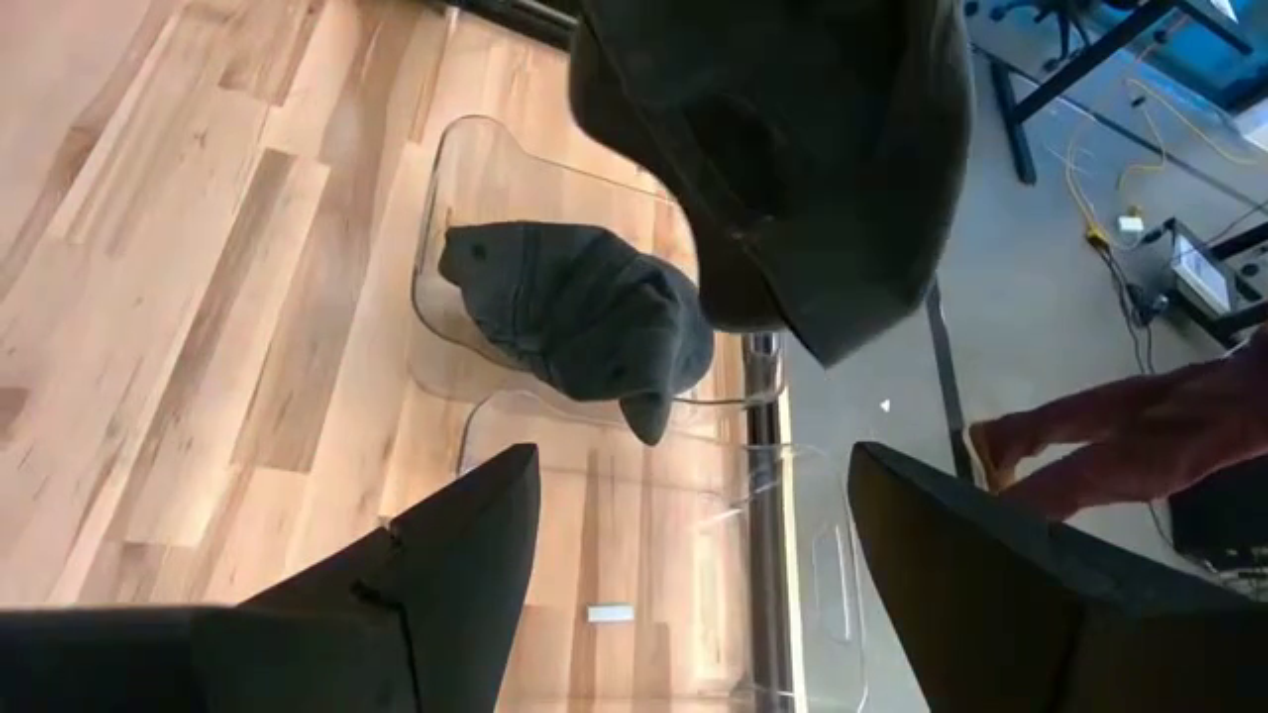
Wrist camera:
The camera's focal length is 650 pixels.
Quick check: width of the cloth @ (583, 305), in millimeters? 95 mm
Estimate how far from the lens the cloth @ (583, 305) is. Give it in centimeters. 37.2 cm
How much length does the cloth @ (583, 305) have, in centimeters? 18.1 cm
